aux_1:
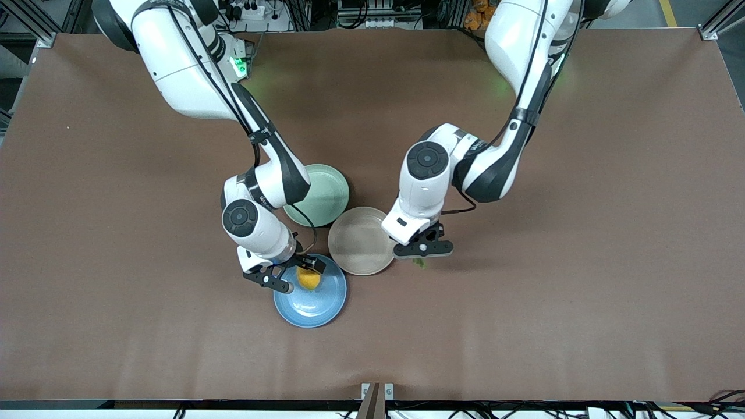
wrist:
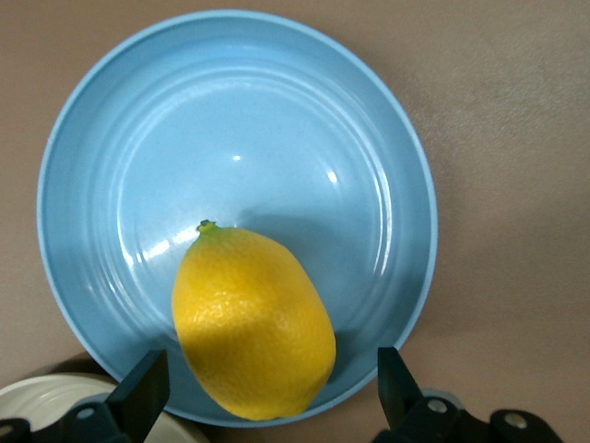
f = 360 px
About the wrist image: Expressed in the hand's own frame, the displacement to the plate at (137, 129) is 0.073 m to the left, 0.105 m up and 0.037 m forward.
